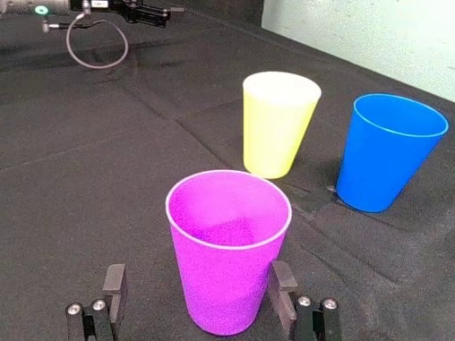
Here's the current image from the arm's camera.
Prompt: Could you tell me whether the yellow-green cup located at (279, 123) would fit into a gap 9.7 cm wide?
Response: Yep.

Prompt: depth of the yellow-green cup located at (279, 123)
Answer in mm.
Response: Around 283 mm.

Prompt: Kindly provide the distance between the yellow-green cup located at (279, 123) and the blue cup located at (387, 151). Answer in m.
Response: Around 0.079 m.

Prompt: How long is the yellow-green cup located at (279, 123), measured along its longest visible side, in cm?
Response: Around 9.6 cm.

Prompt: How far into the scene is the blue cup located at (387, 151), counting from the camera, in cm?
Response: Around 25.0 cm.

